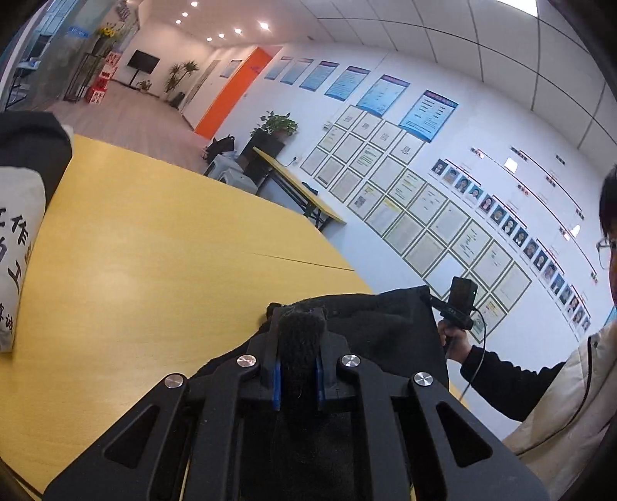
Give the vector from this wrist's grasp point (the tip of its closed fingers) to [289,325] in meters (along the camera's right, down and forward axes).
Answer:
(-0.003, -0.008, -0.041)

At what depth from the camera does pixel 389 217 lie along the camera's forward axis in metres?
2.039

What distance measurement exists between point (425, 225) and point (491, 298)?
858 mm

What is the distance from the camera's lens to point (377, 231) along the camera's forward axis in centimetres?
209.1

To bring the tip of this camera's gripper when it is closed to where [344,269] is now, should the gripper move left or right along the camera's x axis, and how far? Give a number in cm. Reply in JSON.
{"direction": "right", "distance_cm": 18.2}

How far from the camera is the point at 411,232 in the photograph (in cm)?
190.0

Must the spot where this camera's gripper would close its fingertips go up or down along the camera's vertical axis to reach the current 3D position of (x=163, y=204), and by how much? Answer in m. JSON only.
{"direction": "up", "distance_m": 0.148}

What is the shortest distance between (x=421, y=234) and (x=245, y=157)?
7.842ft

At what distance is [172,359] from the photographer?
224mm

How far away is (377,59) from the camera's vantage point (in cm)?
226.9

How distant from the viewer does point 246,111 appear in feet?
12.559

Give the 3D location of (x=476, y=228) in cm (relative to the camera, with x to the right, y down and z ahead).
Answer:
(147.7, -23.5, 156.7)

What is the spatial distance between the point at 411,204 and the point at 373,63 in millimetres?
2178

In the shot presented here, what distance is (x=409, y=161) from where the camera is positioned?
196.6cm

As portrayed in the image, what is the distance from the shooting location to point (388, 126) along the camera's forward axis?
2116 mm

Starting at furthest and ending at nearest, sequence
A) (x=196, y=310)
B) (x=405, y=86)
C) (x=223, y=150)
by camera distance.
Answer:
1. (x=223, y=150)
2. (x=405, y=86)
3. (x=196, y=310)

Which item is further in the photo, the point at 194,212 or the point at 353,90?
the point at 353,90

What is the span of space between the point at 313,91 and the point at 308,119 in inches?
23.07

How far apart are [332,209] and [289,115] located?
71.80 inches

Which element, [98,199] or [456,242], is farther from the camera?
[456,242]

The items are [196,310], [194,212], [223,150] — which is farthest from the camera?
[223,150]

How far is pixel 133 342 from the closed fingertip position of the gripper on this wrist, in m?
0.203

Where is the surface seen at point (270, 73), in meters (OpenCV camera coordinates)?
(-0.555, -3.617, 3.683)

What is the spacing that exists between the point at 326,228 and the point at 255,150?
1.340 meters

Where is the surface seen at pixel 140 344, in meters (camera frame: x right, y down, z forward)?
(-0.174, 0.096, 0.208)

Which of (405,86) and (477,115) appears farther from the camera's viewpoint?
(405,86)

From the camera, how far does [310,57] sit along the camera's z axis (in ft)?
10.128
